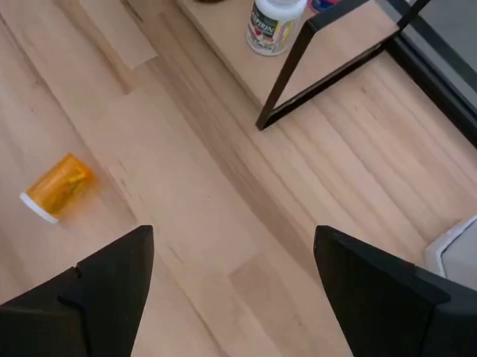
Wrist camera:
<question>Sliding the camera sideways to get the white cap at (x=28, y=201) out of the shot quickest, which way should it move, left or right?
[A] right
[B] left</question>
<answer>[A] right</answer>
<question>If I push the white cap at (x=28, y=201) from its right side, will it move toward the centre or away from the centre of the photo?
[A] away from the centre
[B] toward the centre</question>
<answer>[A] away from the centre</answer>
